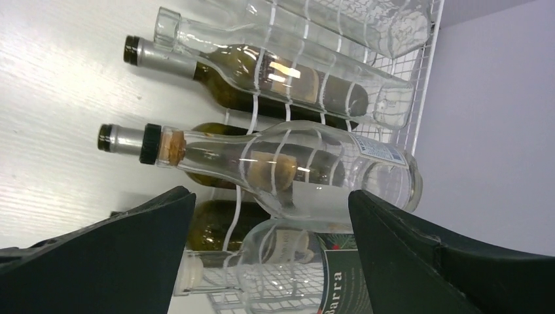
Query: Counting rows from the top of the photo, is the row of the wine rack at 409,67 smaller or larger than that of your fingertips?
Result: The row number is smaller for the wine rack at 409,67.
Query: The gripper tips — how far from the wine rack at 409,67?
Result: About 0.262m straight-line.
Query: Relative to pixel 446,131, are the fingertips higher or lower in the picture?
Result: In the picture, the fingertips appear lower than pixel 446,131.
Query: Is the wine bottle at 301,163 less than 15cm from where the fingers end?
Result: yes
